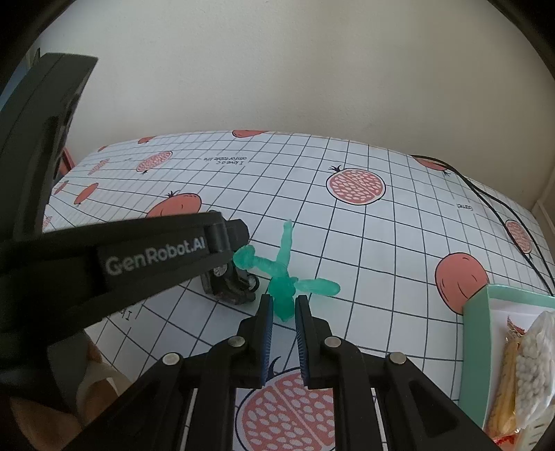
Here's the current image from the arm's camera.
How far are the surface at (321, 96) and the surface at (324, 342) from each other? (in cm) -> 32.3 centimetres
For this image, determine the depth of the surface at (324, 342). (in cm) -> 7.7 centimetres
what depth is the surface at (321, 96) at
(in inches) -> 10.4 inches
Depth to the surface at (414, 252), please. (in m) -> 0.143 metres
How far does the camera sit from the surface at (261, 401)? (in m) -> 0.090 metres
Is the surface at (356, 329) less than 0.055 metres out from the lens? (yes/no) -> no
